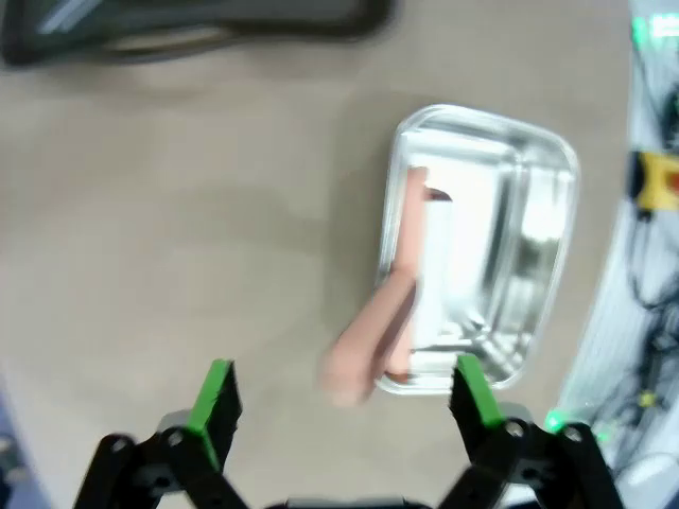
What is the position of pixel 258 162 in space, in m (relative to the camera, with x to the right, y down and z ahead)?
(-0.053, -0.065, 0.246)

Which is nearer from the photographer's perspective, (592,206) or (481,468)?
(481,468)

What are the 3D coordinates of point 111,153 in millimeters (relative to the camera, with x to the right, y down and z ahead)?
(-157, -75, 228)

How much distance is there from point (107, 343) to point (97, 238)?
0.09 metres

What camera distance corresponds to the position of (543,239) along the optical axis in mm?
250

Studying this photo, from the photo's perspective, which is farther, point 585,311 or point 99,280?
point 585,311

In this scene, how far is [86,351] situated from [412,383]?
10.41 inches

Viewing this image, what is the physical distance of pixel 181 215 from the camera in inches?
9.84

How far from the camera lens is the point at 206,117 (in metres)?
0.23

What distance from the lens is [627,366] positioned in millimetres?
559

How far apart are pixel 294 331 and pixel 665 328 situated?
0.70 meters

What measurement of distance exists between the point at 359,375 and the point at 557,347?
296mm

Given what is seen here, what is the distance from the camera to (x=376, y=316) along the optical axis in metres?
0.16

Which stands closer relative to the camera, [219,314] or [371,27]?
[371,27]

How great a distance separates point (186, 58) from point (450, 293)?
25.9 centimetres

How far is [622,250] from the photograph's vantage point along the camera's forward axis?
481 millimetres

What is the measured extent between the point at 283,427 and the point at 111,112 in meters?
0.29

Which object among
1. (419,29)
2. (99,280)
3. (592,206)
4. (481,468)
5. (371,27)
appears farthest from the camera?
(592,206)

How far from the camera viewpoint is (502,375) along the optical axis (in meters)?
0.26

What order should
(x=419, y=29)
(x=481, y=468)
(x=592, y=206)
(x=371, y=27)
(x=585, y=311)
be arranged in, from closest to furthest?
(x=481, y=468), (x=371, y=27), (x=419, y=29), (x=592, y=206), (x=585, y=311)

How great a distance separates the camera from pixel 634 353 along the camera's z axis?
0.55 meters

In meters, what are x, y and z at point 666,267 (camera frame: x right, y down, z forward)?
(0.585, 0.013, 0.507)

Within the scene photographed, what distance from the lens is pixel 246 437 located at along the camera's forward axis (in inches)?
12.48
